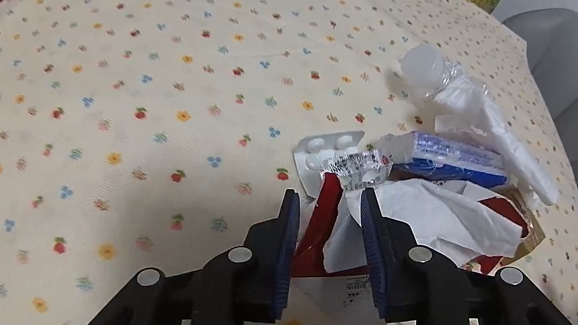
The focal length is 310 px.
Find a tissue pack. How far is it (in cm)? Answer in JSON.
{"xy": [420, 153], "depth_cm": 14.3}
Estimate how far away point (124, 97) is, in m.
0.15
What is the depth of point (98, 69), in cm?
15.6
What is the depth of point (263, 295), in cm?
6.5
